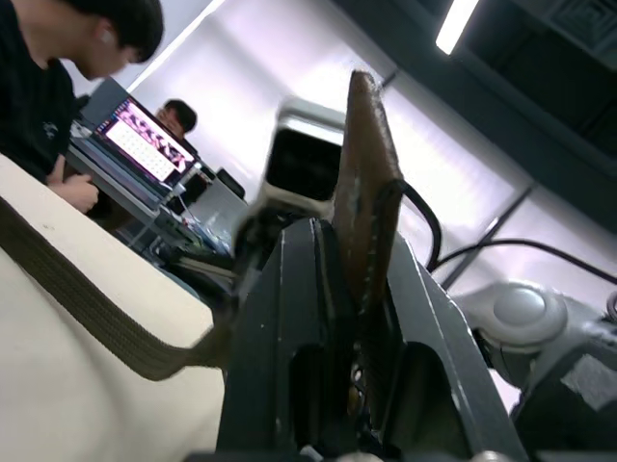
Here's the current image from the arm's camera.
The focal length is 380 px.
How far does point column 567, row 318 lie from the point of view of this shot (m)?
0.282 metres
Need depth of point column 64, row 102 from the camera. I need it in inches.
38.2 inches
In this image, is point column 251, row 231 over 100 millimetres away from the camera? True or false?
True
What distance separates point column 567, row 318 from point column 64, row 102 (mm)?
1146 millimetres
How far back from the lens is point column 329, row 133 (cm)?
19.8 centimetres
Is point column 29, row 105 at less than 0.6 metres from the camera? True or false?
False
